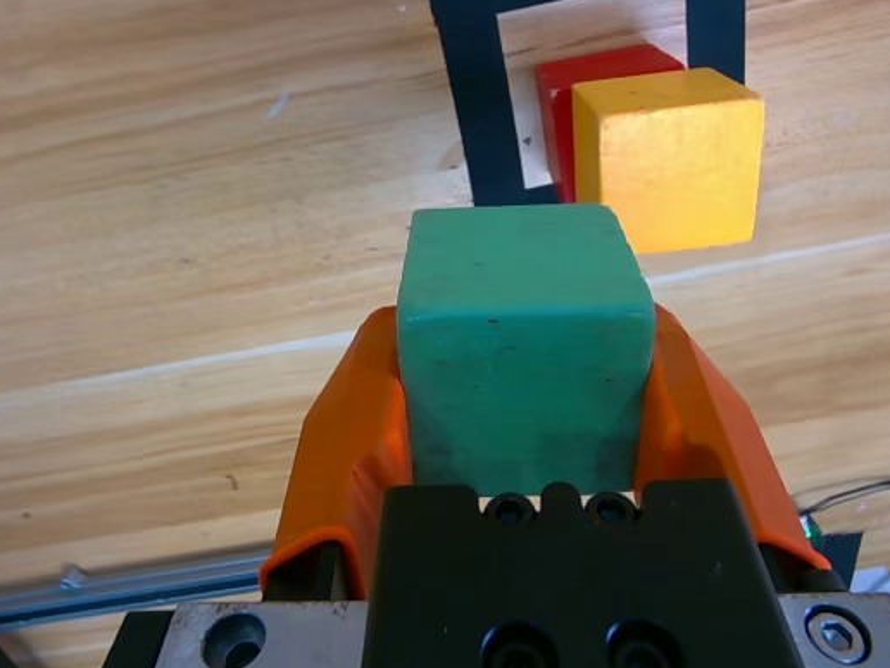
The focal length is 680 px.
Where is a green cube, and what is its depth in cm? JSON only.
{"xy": [526, 306], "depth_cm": 10.9}
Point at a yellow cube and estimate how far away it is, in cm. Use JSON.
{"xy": [668, 142], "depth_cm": 16.4}
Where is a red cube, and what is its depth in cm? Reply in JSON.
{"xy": [644, 59], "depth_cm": 21.2}
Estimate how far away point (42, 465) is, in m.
0.31
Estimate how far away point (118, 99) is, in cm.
23.2
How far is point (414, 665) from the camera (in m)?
0.06
